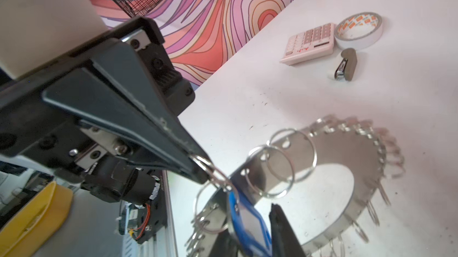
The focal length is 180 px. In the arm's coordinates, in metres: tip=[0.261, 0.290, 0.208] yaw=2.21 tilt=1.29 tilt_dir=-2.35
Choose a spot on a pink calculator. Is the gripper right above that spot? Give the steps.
Pink calculator: at (310, 42)
Going straight down, the gripper lands at: (253, 217)
Offset right in the image ≈ 0.084 m
Offset up in the image ≈ 0.391 m
Image right, in the arm's axes = (cos(yaw), sin(yaw)) = (cos(2.21), sin(2.21)) = (-0.597, 0.803)
Image up, in the arm's axes = (-sin(yaw), cos(yaw)) = (-0.803, -0.597)
Move = offset right × image right + offset up × image up = 0.084 × (-0.597, 0.803) + 0.391 × (-0.803, -0.597) = (-0.364, -0.166) m
New position = tip + move = (0.261, 0.290) + (-0.364, -0.166) = (-0.103, 0.124) m
Length of the move = √((-0.364)² + (-0.166)²) = 0.400 m
Lined up (within 0.02 m)? 0.400 ≥ 0.02, so no
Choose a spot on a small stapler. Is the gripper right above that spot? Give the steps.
Small stapler: at (347, 63)
Going straight down, the gripper lands at: (253, 217)
Offset right in the image ≈ 0.126 m
Offset up in the image ≈ 0.272 m
Image right, in the arm's axes = (cos(yaw), sin(yaw)) = (cos(2.21), sin(2.21)) = (-0.597, 0.803)
Image up, in the arm's axes = (-sin(yaw), cos(yaw)) = (-0.803, -0.597)
Move = offset right × image right + offset up × image up = 0.126 × (-0.597, 0.803) + 0.272 × (-0.803, -0.597) = (-0.294, -0.061) m
New position = tip + move = (0.261, 0.290) + (-0.294, -0.061) = (-0.033, 0.229) m
Length of the move = √((-0.294)² + (-0.061)²) = 0.300 m
Lined up (within 0.02 m)? 0.300 ≥ 0.02, so no
